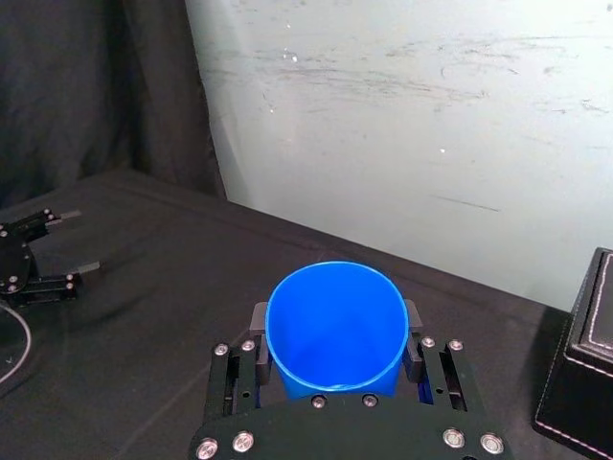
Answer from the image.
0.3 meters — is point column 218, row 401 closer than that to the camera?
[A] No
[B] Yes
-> [B] Yes
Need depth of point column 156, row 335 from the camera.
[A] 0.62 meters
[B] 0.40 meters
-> [B] 0.40 meters
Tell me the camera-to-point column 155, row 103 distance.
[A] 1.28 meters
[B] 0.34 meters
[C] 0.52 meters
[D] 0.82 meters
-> [D] 0.82 meters
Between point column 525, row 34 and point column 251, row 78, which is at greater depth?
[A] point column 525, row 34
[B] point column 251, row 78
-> [B] point column 251, row 78
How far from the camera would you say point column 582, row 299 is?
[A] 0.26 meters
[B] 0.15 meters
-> [A] 0.26 meters
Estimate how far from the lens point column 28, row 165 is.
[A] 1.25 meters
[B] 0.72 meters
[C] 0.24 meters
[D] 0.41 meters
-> [B] 0.72 meters
